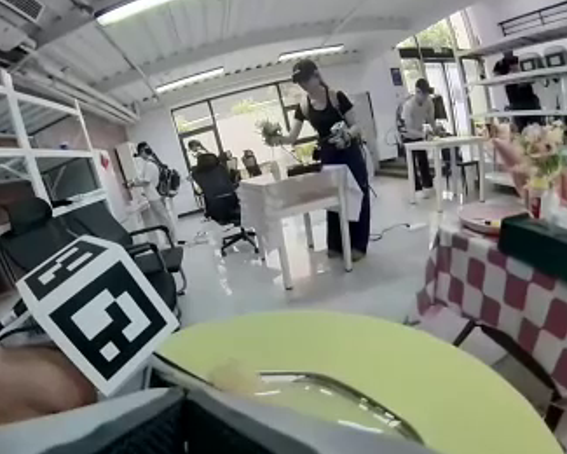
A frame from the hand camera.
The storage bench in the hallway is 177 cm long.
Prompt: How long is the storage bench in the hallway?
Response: The storage bench in the hallway is 177 cm long.

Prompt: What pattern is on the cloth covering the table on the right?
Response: Red and white checks

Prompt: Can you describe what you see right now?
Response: I see a bright room with several people standing at or near white tables, office chairs, shelves, and a round yellow-green surface close to me.

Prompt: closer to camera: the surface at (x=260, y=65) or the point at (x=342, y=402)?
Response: The point at (x=342, y=402) is closest.

